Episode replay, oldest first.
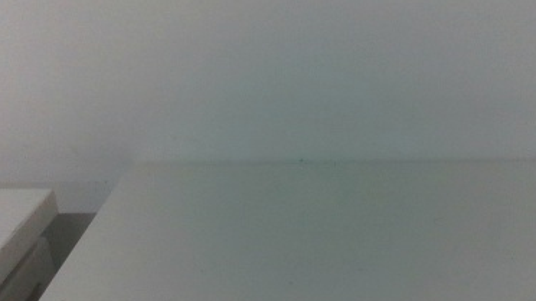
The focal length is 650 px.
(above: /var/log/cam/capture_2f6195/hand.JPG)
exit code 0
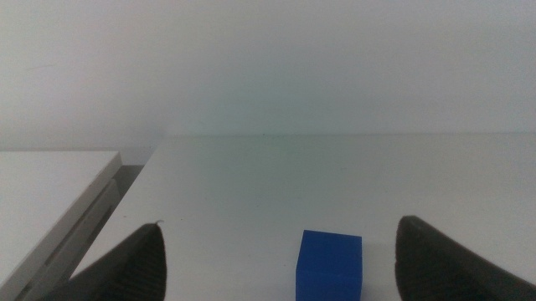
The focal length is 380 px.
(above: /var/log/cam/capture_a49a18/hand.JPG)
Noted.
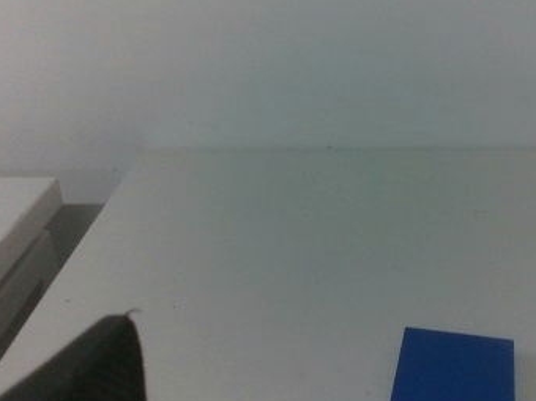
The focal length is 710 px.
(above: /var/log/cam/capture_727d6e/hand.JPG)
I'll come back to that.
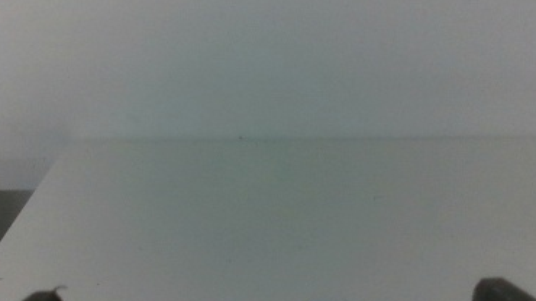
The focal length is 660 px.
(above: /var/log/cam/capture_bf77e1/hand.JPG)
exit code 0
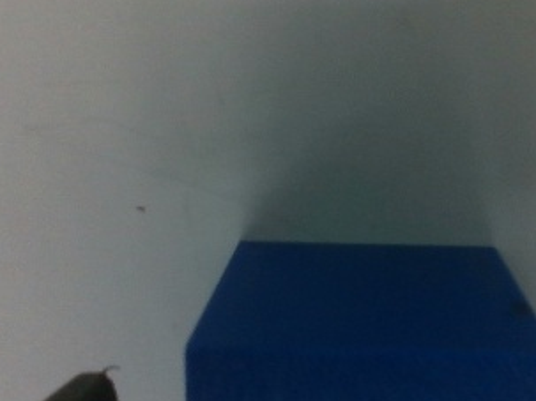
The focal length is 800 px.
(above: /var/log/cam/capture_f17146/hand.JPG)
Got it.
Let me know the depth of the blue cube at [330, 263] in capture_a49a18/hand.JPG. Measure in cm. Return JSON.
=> {"answer_cm": 29.5}
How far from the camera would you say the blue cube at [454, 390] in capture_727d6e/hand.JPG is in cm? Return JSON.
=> {"answer_cm": 29.2}
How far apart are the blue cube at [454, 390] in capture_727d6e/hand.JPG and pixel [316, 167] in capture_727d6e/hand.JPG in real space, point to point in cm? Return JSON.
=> {"answer_cm": 33.5}
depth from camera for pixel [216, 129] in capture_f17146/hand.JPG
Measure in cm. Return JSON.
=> {"answer_cm": 15.4}
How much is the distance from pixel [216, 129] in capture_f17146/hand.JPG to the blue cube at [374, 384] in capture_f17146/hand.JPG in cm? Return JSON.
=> {"answer_cm": 6.5}
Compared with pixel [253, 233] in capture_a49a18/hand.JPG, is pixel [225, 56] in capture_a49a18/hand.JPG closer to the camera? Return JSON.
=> {"answer": false}
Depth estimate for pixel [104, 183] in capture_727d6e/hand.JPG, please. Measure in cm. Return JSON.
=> {"answer_cm": 68.5}
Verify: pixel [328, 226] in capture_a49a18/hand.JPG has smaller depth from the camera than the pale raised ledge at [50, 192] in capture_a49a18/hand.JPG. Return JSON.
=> {"answer": true}
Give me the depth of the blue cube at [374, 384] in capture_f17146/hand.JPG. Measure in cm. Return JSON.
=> {"answer_cm": 10.7}
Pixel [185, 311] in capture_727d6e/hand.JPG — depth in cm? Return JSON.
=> {"answer_cm": 44.4}
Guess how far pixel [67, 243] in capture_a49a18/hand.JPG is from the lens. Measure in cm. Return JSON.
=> {"answer_cm": 46.0}
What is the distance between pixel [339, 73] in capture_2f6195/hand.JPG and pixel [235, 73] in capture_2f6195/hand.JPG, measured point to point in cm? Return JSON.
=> {"answer_cm": 9.6}
